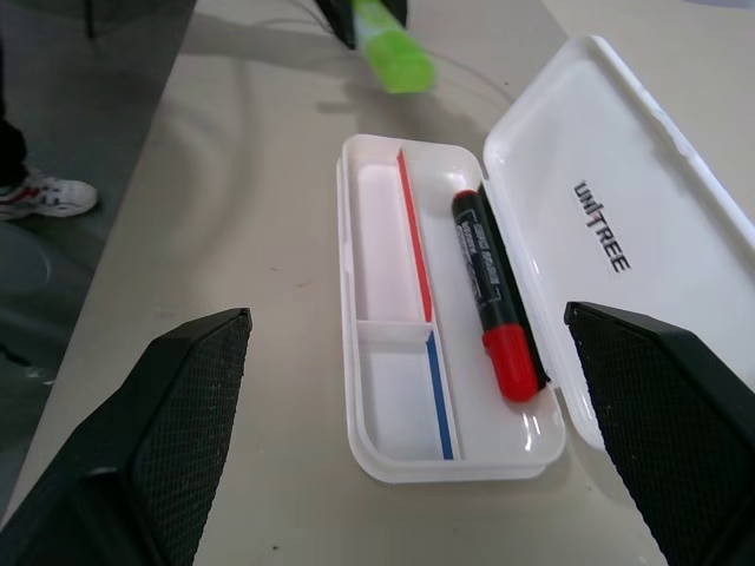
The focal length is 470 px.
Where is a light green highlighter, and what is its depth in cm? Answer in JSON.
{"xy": [405, 70], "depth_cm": 21.7}
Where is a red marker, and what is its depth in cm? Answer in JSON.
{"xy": [504, 339], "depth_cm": 21.4}
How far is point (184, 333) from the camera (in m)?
0.08
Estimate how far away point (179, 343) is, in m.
0.07
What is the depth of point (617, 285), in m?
0.20
